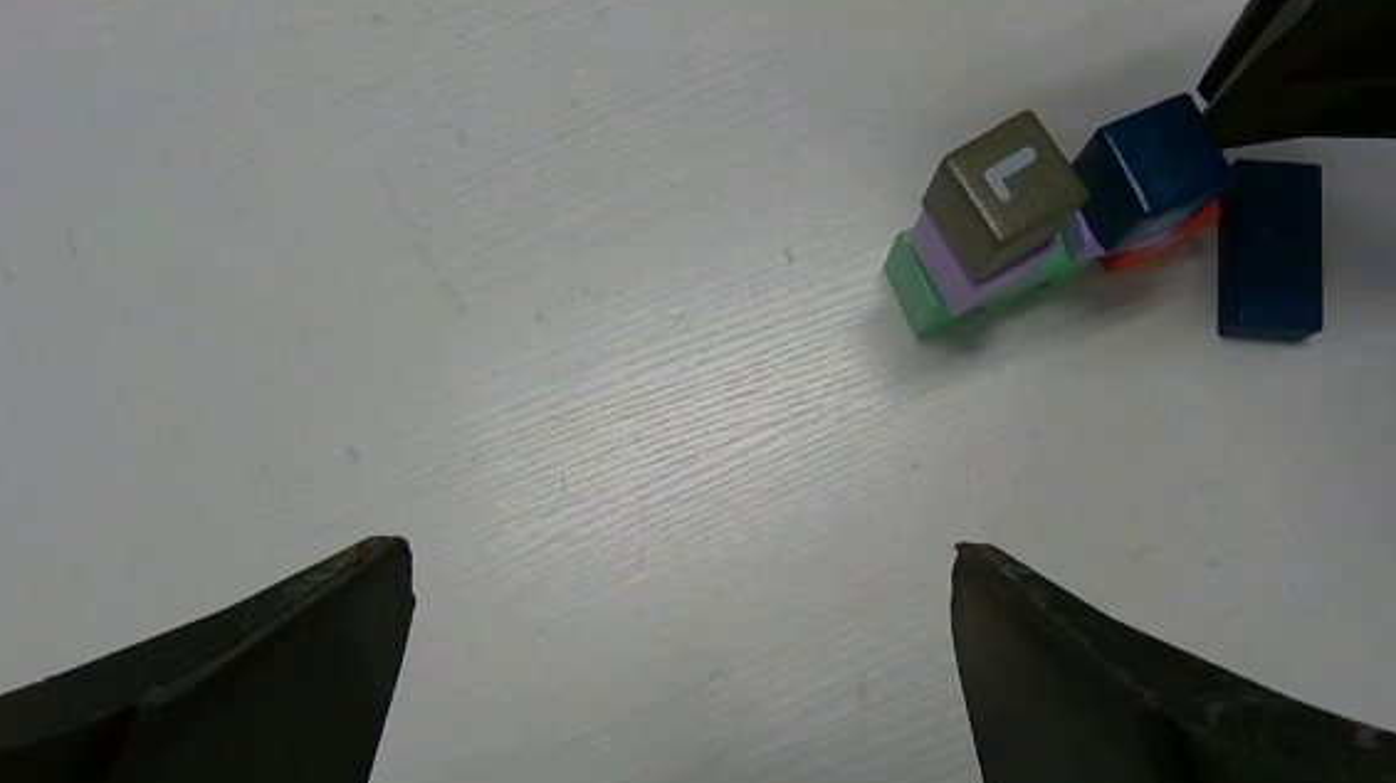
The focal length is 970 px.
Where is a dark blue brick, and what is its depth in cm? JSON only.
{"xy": [1271, 248], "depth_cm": 32.6}
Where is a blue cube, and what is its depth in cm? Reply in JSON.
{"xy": [1155, 164], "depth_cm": 26.7}
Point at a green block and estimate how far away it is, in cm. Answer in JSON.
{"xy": [927, 287], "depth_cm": 30.9}
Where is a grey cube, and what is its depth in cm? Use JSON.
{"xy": [1006, 193], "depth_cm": 25.1}
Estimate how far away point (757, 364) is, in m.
0.337
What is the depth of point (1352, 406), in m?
0.330
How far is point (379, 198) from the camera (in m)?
0.349
